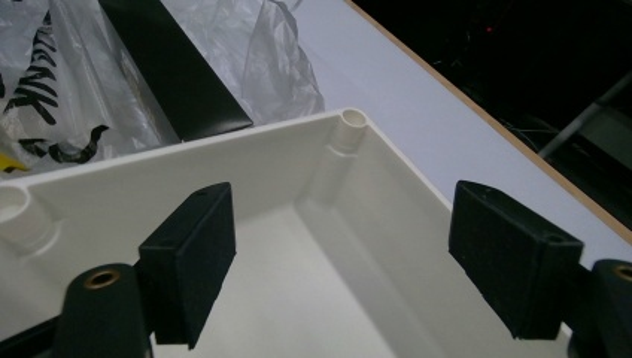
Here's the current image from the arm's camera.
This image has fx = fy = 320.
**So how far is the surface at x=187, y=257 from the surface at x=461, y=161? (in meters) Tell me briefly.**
Close to 0.338 m.

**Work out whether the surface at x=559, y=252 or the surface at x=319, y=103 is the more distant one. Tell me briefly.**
The farther one is the surface at x=319, y=103.

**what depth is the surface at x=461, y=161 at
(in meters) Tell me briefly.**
Roughly 0.348 m.

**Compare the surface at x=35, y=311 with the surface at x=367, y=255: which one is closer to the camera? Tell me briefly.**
The surface at x=35, y=311 is in front.

